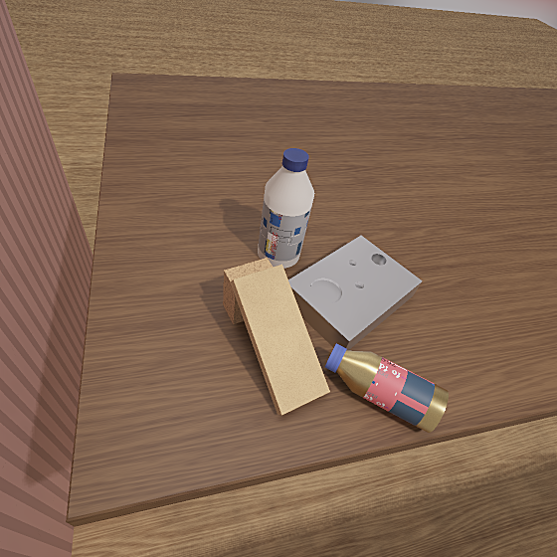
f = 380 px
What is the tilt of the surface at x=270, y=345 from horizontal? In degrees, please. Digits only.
29

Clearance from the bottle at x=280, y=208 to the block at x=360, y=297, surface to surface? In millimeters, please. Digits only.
34

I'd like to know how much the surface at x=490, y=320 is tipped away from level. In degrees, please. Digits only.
0

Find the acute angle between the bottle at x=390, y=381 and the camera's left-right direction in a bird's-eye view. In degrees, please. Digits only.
28

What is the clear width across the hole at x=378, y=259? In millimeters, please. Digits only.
22

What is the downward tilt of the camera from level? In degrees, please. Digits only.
49

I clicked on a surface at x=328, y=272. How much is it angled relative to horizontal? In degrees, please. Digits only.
0

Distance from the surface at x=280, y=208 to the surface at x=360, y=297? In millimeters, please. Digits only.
151

